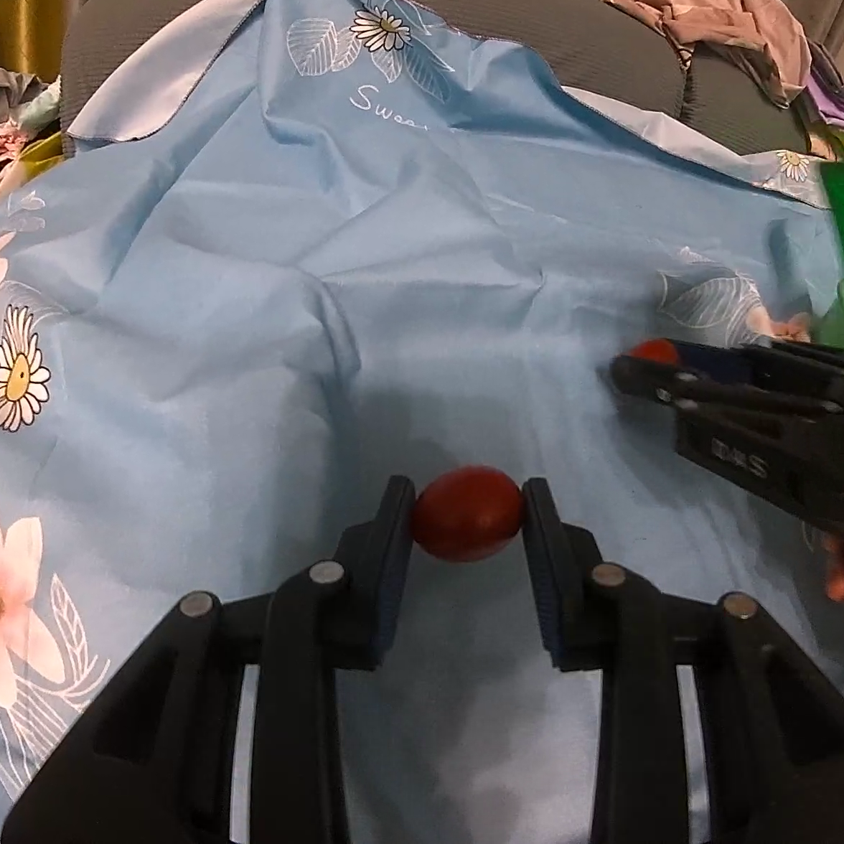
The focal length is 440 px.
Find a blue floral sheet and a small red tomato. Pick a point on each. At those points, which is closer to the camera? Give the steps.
Blue floral sheet: pixel (334, 246), depth ≈ 20.8 cm
Small red tomato: pixel (469, 512), depth ≈ 10.4 cm
Comparison: 10.4 < 20.8
Answer: small red tomato
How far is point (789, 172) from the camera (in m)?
0.450
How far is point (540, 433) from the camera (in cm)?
19.6
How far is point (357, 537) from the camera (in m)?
0.091
